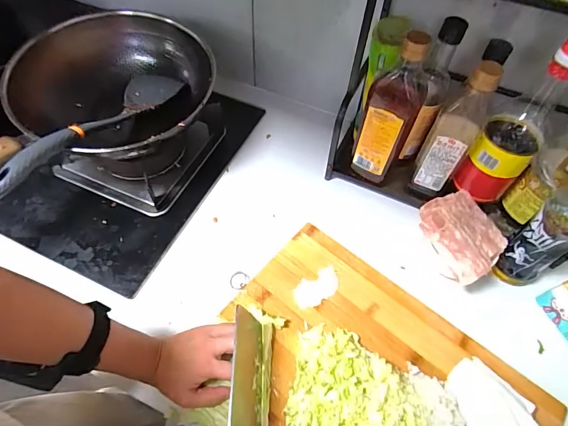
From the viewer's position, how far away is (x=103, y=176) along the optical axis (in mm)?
642

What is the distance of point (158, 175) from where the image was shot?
63.9cm

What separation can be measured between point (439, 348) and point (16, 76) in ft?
2.509

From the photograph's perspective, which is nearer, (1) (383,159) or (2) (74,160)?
(1) (383,159)

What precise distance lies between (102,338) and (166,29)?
52.5cm

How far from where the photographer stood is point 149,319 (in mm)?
525

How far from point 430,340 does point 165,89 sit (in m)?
0.591

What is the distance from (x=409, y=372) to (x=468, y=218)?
238 millimetres

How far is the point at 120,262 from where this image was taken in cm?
55.8

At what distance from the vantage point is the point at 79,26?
2.122ft

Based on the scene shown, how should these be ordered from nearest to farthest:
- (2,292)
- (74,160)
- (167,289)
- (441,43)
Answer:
1. (2,292)
2. (441,43)
3. (167,289)
4. (74,160)

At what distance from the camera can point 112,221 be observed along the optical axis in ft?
1.976

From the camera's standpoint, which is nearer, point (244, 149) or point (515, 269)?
point (515, 269)

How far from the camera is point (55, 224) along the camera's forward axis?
0.589 m

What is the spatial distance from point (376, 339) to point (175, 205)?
379 millimetres

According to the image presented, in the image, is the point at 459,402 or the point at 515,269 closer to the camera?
the point at 459,402

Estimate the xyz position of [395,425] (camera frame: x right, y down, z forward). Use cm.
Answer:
(12.2, 23.1, 40.7)

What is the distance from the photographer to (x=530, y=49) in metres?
0.545

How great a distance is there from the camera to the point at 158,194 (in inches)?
24.61

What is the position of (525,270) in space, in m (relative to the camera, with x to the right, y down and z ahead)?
(0.346, 0.083, 0.534)

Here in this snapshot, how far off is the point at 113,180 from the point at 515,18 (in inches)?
26.05

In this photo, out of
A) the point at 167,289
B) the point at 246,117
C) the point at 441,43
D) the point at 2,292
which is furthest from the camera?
the point at 246,117

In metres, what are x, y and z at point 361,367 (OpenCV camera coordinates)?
(0.094, 0.186, 0.449)
